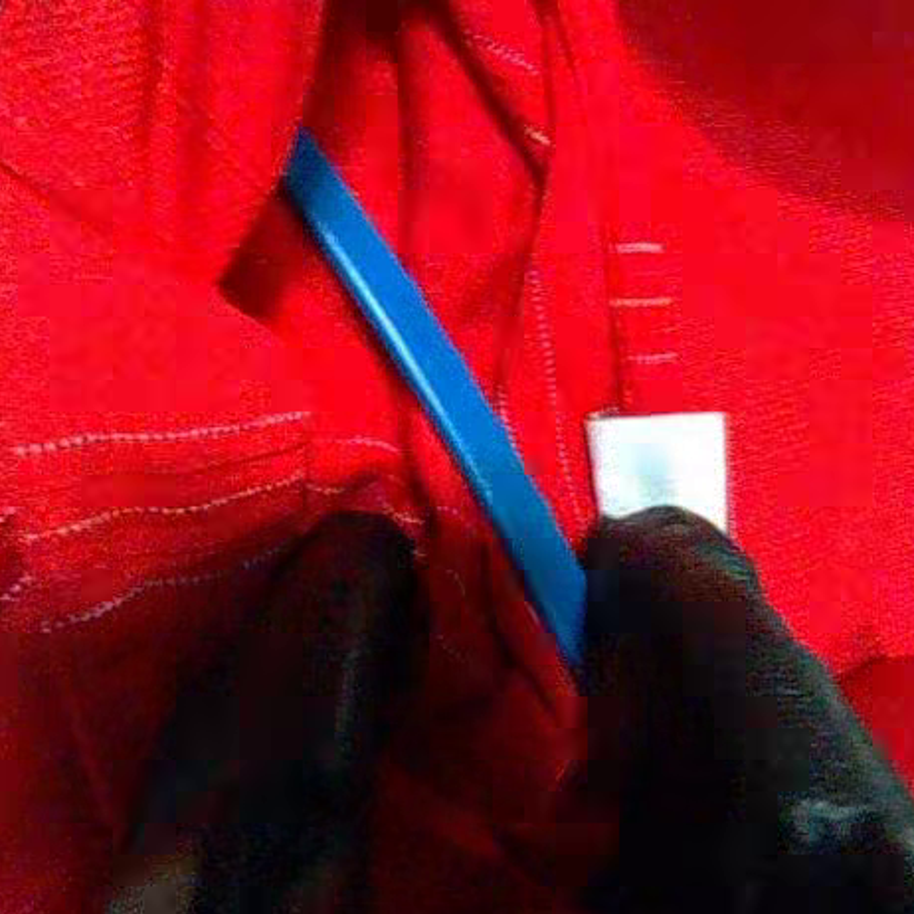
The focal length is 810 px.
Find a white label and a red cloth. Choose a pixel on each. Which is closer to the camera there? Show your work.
White label: at (651, 459), depth ≈ 9.6 cm
Red cloth: at (88, 374), depth ≈ 7.2 cm
Compare the depths: 7.2 < 9.6
Answer: red cloth
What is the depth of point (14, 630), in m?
0.076
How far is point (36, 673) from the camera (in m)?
0.076
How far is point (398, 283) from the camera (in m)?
0.090
